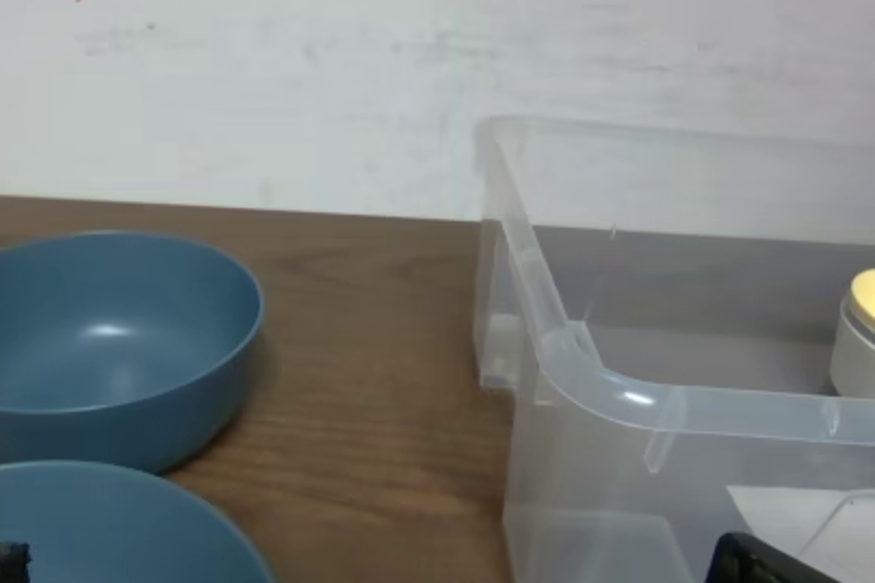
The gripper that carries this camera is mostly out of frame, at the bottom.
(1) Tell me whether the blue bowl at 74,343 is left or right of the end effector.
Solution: left
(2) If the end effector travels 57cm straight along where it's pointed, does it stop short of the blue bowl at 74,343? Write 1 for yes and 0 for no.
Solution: 0
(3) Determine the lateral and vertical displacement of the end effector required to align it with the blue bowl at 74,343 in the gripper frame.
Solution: left by 16.2cm; down by 11.5cm
